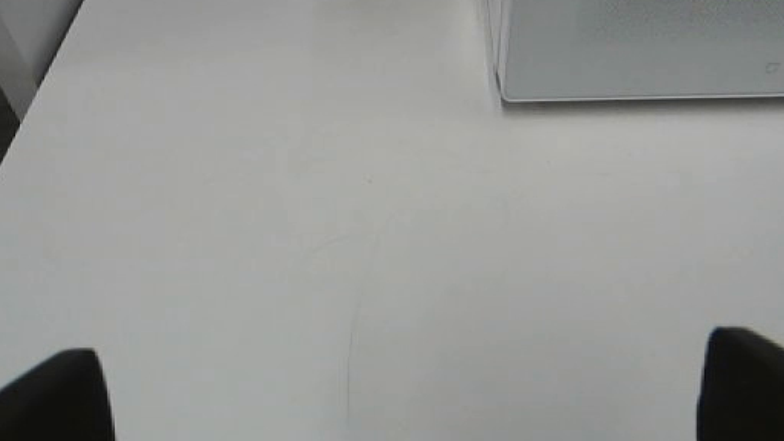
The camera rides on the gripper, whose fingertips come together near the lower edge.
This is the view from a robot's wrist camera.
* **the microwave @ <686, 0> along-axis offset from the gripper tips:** 38.8 cm
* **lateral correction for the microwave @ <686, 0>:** right
